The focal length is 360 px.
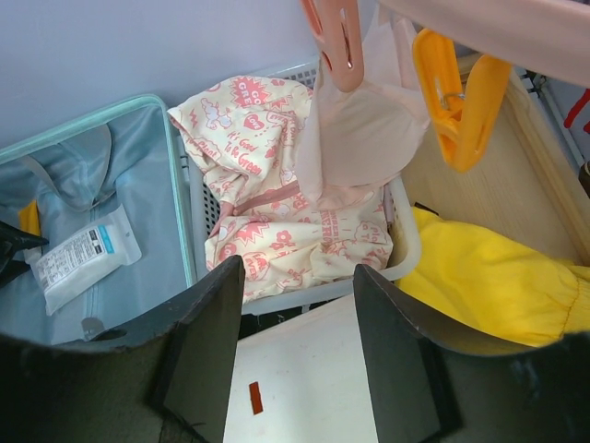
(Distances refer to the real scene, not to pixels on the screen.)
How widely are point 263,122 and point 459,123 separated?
0.387 m

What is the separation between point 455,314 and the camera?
393 mm

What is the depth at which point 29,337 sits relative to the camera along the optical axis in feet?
1.860

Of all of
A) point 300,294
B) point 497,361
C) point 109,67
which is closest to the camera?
point 497,361

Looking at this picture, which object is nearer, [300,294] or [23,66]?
[300,294]

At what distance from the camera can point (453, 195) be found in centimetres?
50.8

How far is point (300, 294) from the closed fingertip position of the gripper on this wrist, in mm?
263

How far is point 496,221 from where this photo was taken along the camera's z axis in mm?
480

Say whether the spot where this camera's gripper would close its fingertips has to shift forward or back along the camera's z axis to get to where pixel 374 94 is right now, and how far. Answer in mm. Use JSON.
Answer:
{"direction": "forward", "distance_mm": 186}

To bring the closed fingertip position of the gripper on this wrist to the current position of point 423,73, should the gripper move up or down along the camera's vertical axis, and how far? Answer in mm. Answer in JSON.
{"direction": "up", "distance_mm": 72}

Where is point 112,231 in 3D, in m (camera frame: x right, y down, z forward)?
(-0.291, 0.009, 0.560)

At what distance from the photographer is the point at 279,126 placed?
47.4cm

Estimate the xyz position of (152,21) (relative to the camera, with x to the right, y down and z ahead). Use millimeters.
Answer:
(-184, -257, 450)

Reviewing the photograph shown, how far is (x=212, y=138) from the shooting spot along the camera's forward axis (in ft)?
1.590

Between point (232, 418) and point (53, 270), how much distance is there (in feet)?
1.428

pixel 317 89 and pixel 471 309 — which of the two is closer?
pixel 317 89

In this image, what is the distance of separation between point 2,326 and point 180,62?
0.507 metres

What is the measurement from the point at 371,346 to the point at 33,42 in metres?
0.559

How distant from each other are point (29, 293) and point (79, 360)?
2.313 feet

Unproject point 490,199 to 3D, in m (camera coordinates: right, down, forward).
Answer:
(0.264, -0.035, 0.493)

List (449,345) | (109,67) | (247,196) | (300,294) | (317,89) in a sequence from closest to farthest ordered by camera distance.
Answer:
(449,345) → (317,89) → (300,294) → (247,196) → (109,67)

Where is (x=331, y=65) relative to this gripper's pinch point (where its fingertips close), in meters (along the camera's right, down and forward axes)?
(0.016, -0.090, 0.009)

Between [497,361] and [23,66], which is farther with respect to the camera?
[23,66]

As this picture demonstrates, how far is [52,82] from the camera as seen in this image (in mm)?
507

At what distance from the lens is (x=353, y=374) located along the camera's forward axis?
0.789 feet

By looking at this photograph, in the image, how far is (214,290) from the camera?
0.362 feet

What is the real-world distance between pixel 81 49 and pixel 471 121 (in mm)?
527
